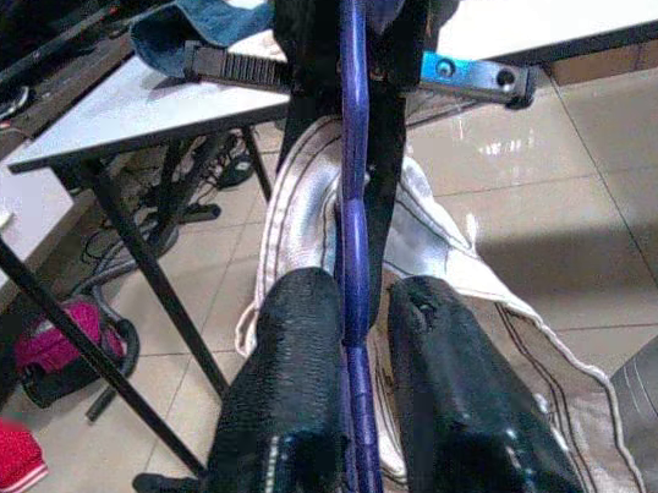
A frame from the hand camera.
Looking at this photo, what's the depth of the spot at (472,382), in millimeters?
64 millimeters
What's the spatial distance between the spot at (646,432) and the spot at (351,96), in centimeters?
40.3 centimeters
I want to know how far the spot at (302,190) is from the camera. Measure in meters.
0.151 meters
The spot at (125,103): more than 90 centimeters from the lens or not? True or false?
false
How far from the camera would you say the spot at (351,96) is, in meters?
0.103 meters
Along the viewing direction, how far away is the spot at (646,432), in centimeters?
37.8 centimeters
